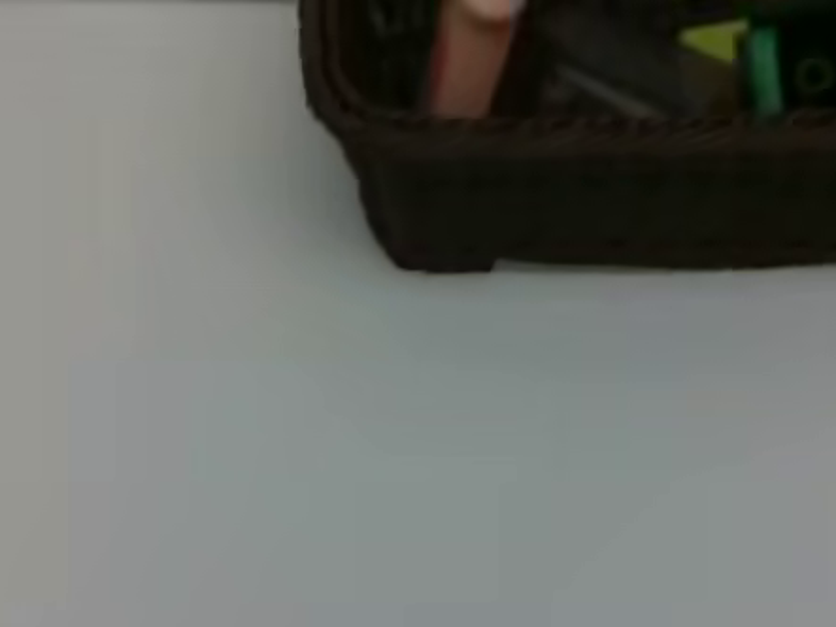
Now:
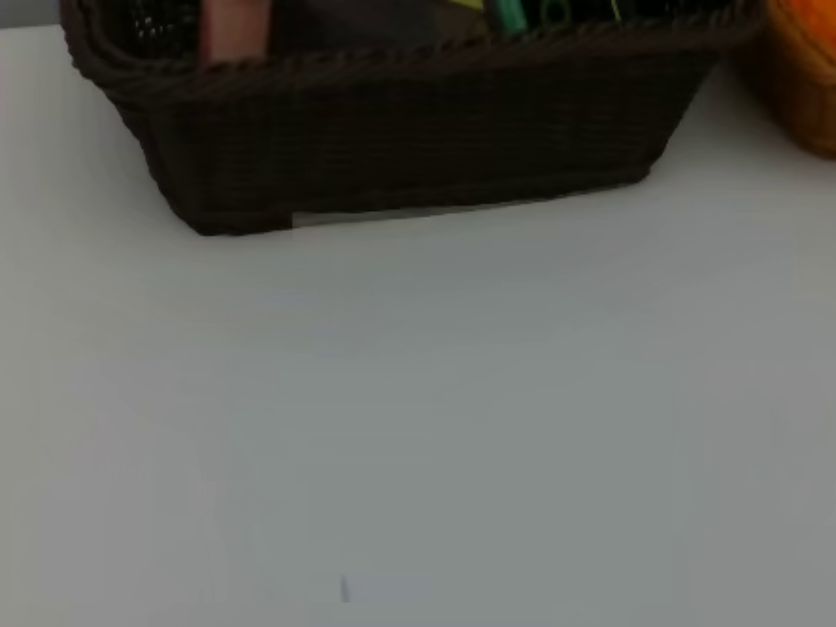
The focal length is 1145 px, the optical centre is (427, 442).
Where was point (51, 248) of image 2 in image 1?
[253, 266]
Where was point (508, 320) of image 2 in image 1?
[708, 401]
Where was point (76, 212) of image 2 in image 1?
[280, 229]
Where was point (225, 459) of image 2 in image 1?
[404, 521]
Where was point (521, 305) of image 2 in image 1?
[723, 385]
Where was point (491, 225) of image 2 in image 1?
[700, 290]
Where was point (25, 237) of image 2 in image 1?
[229, 251]
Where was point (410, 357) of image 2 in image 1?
[601, 431]
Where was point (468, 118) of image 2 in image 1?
[699, 189]
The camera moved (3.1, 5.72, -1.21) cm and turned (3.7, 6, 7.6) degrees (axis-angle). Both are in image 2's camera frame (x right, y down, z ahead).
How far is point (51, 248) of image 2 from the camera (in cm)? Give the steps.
Match in image 1: (253, 266)
Lens distortion: small
With the camera's turn undone = (253, 266) rotated by (-3.7, -6, -7.6) degrees = (113, 371)
Parallax in y = 371 - 248 = 123 px
Pixels from centre = 371 - 442 = -71 px
Depth = (focal length × move down - pixels from centre × move ahead) / parallax = (1145 × 5.72 - (-71) × (-1.21)) / 123 = (6549.4 - 85.91) / 123 = 6463.49 / 123 = 52.5 cm
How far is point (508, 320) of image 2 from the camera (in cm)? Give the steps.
Match in image 1: (708, 401)
Lens distortion: small
With the camera's turn undone = (708, 401) rotated by (-3.7, -6, -7.6) degrees = (581, 447)
Parallax in y = 447 - 320 = 127 px
Pixels from centre = 447 - 442 = 5 px
Depth = (focal length × move down - pixels from centre × move ahead) / parallax = (1145 × 5.72 - 5 × (-1.21)) / 127 = (6549.4 - (-6.05)) / 127 = 6555.45 / 127 = 51.6 cm
